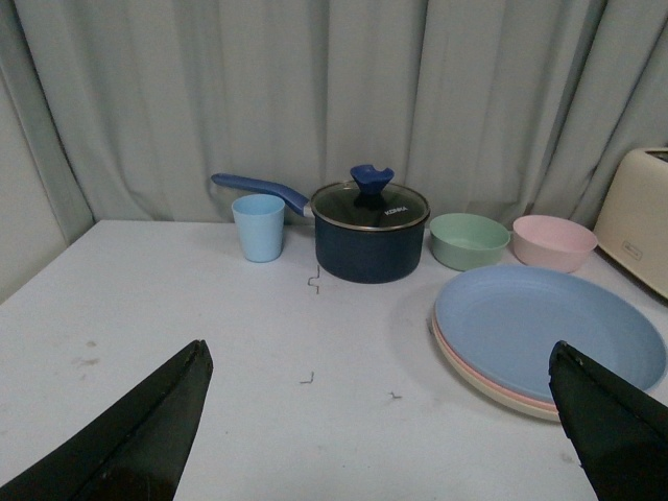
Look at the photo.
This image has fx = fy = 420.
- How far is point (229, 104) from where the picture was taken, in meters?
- 0.601 meters
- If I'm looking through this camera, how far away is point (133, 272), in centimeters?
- 60.7 centimeters
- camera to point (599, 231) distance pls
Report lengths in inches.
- 26.5 inches
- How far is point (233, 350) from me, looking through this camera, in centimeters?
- 46.9 centimeters
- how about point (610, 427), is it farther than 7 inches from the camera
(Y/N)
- N
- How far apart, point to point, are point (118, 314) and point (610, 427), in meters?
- 0.553 meters
